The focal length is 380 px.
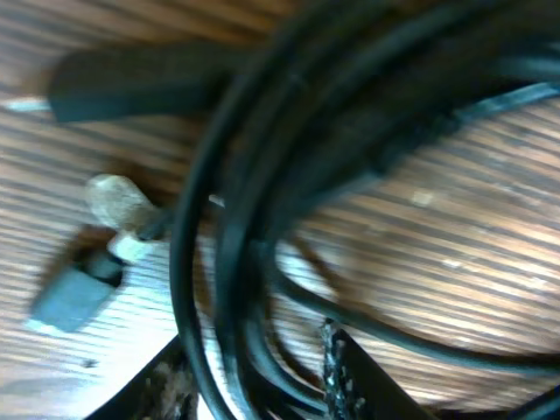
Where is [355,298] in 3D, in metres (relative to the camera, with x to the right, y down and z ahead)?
(0.017, 0.021, 0.089)

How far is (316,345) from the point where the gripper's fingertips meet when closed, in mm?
14

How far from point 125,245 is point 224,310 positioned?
25 mm

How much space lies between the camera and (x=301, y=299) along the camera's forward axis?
0.087m

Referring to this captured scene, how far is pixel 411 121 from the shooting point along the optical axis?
63 millimetres

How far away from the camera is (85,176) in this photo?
69 mm

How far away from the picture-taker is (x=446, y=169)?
7.2 centimetres

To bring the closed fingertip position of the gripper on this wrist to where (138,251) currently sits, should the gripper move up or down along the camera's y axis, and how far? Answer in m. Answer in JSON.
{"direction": "up", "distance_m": 0.025}

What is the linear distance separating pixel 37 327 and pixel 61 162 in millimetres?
48

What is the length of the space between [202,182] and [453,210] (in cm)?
5.0

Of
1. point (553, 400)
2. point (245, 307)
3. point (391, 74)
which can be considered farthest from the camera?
point (553, 400)

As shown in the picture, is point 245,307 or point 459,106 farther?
point 245,307

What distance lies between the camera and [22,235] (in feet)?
0.248

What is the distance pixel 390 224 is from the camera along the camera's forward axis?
7.8cm

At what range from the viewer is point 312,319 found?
92mm

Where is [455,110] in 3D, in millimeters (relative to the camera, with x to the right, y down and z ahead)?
(29, -17, 64)

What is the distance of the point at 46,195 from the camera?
0.232 feet

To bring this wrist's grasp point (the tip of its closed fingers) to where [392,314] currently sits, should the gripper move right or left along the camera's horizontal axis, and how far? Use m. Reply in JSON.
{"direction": "right", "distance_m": 0.032}

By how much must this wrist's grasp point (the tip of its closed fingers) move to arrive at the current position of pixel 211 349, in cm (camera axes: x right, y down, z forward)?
(-1.3, 0.1, 0.0)

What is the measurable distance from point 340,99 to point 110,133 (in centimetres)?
4.0

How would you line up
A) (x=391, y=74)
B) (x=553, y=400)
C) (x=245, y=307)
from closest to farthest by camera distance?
(x=391, y=74) < (x=245, y=307) < (x=553, y=400)

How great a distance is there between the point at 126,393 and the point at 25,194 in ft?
0.138

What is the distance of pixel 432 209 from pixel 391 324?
3.4 centimetres

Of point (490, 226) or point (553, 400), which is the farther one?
point (553, 400)

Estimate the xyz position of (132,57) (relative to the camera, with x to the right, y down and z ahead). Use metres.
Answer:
(-0.023, -0.024, 0.058)

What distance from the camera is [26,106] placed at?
0.203 feet
